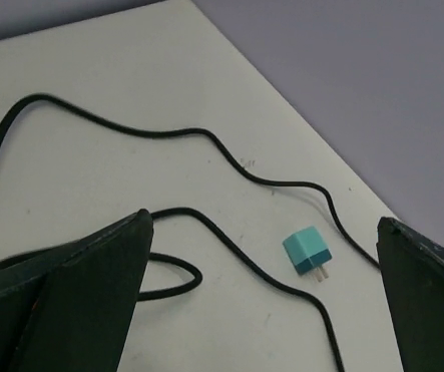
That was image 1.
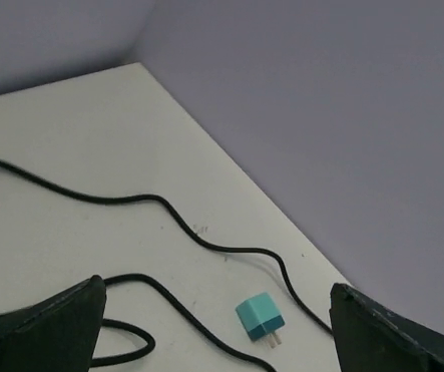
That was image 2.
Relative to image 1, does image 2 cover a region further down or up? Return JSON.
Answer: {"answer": "up"}
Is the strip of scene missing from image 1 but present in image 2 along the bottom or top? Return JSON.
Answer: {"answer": "top"}
